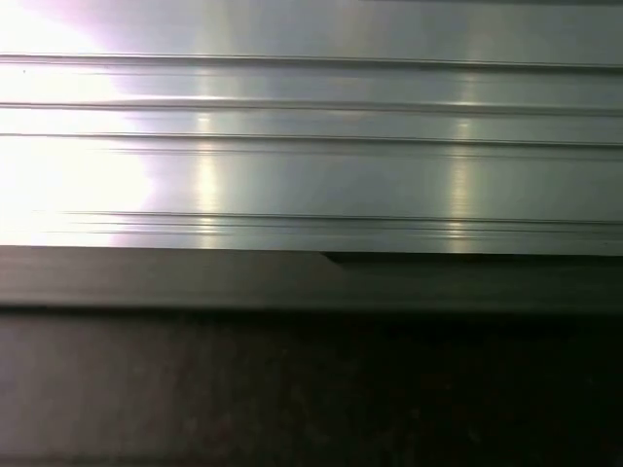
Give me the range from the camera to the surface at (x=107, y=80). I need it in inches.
7.8 inches, roughly.
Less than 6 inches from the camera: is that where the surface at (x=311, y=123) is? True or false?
false
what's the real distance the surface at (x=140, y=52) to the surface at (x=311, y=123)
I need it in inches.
Roughly 3.8 inches in a straight line.
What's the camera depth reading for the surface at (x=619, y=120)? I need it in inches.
I'd estimate 7.7 inches.
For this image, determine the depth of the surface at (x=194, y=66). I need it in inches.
Its depth is about 7.8 inches.
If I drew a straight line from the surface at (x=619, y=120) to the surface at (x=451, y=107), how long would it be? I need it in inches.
Approximately 3.4 inches.
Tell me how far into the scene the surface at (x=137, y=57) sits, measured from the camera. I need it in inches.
Its depth is about 7.8 inches.
